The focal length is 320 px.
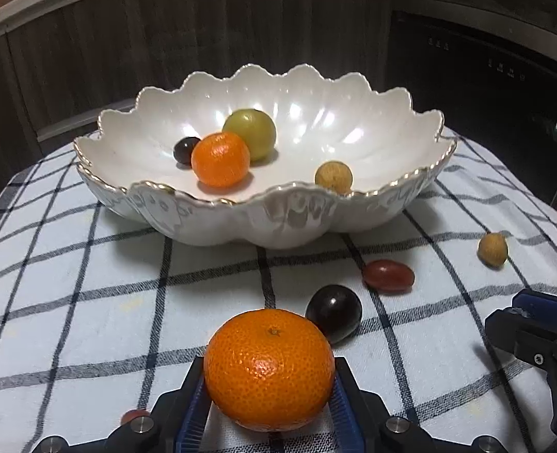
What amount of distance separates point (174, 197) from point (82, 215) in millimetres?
159

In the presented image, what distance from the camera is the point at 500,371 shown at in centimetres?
12.4

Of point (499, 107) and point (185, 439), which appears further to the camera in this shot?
point (499, 107)

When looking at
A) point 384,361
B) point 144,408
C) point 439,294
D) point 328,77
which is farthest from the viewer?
point 328,77

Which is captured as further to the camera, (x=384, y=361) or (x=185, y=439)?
(x=384, y=361)

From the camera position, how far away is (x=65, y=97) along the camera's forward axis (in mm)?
627

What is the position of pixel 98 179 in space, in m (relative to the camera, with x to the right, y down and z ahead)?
(-0.094, -0.029, 0.148)

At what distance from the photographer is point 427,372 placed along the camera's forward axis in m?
0.129

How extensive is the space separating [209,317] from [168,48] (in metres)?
0.738

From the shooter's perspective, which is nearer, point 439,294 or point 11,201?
point 439,294

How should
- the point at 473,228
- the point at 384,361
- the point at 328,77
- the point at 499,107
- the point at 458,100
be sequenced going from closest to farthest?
the point at 384,361 → the point at 473,228 → the point at 499,107 → the point at 458,100 → the point at 328,77

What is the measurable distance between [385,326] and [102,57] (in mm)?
814

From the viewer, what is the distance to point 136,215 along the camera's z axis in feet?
0.543

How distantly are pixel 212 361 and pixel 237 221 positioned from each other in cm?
6.4

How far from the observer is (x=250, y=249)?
0.197 m

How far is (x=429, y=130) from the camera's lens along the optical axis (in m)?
0.221

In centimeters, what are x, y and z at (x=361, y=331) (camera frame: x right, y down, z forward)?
(4.2, 5.2, 14.9)

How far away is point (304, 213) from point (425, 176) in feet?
0.215

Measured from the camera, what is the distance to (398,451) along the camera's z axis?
0.057 metres

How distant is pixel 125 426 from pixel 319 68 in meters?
0.911

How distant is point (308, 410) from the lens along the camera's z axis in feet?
0.281

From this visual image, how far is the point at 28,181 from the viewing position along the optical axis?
0.953ft

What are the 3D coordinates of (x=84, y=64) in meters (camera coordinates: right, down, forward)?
(-0.458, -0.423, 0.598)
